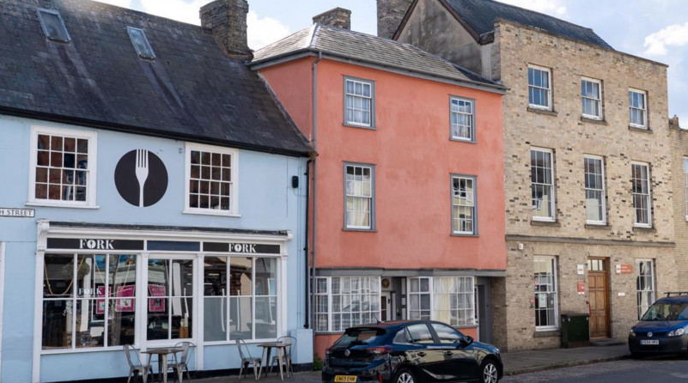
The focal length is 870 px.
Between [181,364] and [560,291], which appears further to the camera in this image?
[560,291]

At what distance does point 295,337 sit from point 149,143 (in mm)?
5632

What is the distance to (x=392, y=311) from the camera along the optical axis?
2352 cm

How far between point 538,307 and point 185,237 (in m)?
12.2

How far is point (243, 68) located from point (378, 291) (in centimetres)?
692

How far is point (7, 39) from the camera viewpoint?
60.6ft

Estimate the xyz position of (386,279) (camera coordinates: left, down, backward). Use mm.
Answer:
(-1153, 2364, -23333)

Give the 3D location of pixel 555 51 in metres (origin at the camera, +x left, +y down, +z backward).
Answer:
(-6.67, -4.43, -27.57)

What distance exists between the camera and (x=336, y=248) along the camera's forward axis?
71.2 ft

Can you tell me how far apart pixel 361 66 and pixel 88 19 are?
6852 millimetres

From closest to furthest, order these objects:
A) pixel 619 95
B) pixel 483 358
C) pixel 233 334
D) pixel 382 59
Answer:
pixel 483 358, pixel 233 334, pixel 382 59, pixel 619 95

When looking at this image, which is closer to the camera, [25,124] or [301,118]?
[25,124]

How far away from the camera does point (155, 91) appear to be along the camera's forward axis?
20.0 meters

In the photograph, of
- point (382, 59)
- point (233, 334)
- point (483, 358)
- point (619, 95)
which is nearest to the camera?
point (483, 358)

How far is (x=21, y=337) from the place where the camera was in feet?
54.2

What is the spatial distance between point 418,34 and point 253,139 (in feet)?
35.5

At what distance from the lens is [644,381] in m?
17.9

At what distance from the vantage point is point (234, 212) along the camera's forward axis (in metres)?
20.0

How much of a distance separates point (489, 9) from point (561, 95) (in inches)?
176

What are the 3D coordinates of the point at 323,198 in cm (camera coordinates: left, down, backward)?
(51, 18, -2161)

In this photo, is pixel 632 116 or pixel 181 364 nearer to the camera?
pixel 181 364

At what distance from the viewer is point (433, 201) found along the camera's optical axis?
78.6 feet

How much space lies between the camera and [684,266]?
3136cm
